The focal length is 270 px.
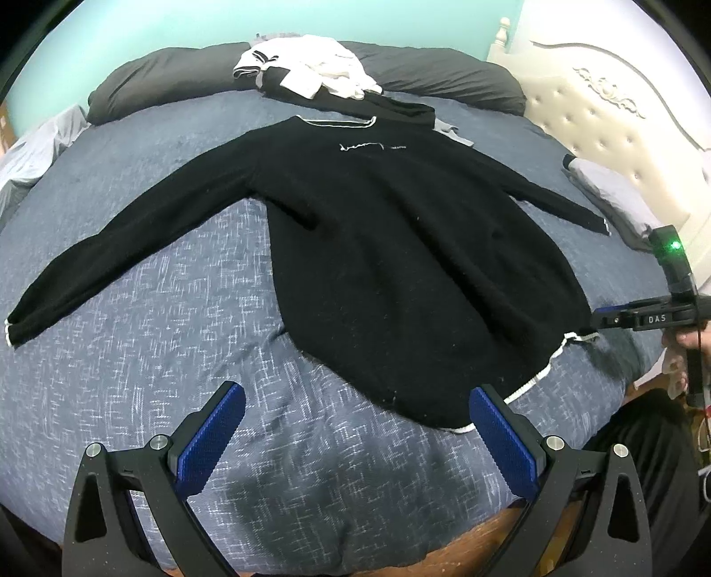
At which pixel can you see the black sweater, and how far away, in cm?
(377,248), 28.7 cm

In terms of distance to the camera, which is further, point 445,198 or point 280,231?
point 445,198

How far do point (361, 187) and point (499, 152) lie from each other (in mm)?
506

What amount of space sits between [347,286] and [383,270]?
0.142 ft

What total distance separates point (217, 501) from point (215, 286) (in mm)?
192

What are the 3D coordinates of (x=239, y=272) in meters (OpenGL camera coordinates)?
(-0.117, 0.030, -0.258)

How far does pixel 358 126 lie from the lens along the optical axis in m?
0.494

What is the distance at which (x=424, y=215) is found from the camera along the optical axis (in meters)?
0.313

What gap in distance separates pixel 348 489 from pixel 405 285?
0.607 feet

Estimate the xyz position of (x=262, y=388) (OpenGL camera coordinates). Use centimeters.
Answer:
(-7.0, -6.4, -19.2)

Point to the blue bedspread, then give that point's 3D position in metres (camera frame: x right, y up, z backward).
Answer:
[133,355], at (-0.194, -0.046, -0.179)

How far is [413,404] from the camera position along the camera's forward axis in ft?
0.627

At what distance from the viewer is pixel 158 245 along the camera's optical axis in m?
0.252

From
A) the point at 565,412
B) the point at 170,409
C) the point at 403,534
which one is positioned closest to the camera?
the point at 403,534

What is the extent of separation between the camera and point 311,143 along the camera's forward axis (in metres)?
0.410

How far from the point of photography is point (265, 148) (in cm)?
37.3

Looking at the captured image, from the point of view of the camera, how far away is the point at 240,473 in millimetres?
150

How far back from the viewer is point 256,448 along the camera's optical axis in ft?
0.536

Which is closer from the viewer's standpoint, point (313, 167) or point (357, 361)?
point (357, 361)
